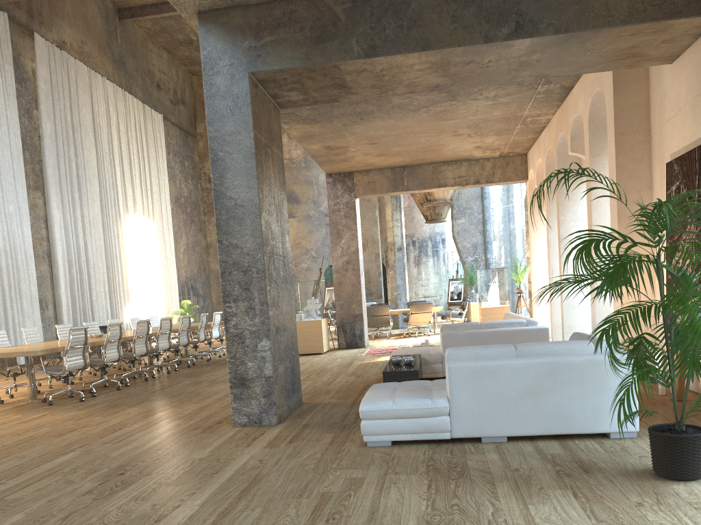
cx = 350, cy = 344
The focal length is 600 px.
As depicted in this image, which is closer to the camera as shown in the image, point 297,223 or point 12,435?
point 12,435

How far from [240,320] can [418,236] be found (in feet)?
69.9

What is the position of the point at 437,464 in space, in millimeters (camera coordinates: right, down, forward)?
(590, 818, 4068)

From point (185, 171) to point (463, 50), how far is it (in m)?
22.5

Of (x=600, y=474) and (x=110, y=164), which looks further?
(x=110, y=164)

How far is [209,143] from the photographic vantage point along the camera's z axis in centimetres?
558

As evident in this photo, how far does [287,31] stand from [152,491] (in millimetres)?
4113

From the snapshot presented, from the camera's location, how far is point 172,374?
35.3ft

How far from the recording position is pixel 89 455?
5029 mm

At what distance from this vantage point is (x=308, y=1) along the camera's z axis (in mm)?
5348

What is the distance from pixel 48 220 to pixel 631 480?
16.5 metres

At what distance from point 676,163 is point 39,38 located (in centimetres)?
1657

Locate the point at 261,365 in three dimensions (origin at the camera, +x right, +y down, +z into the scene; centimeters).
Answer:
(-84, 21, 570)

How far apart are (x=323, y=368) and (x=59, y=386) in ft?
14.6

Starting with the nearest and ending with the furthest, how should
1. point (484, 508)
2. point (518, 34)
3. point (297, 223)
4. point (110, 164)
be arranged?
point (484, 508) < point (518, 34) < point (110, 164) < point (297, 223)

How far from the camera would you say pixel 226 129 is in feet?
18.2

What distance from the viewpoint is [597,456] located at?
4.00 metres

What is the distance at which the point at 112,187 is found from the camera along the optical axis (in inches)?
762

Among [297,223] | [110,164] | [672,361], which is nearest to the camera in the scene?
[672,361]

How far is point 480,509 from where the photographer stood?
3.19 m

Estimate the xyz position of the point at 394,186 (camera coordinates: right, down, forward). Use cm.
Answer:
(95, -339, 1293)

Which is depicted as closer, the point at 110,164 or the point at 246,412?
the point at 246,412

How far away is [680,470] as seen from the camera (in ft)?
11.1
